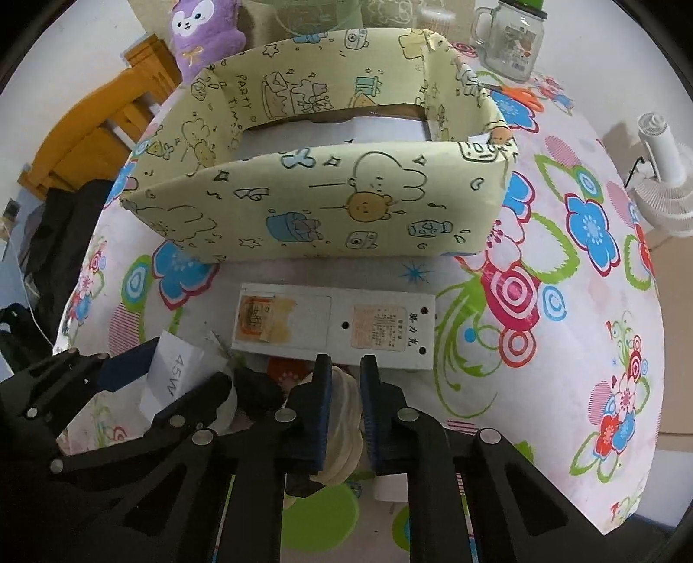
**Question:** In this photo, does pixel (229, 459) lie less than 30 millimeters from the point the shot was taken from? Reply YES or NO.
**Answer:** NO

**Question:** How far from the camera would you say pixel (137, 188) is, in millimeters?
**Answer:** 107 millimeters

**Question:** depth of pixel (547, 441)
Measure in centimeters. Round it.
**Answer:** 13 centimeters

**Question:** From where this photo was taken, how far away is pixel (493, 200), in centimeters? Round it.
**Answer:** 10 centimeters

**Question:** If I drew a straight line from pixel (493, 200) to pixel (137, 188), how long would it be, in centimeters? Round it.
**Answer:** 18 centimeters

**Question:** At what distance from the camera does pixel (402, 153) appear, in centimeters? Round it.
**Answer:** 8 centimeters

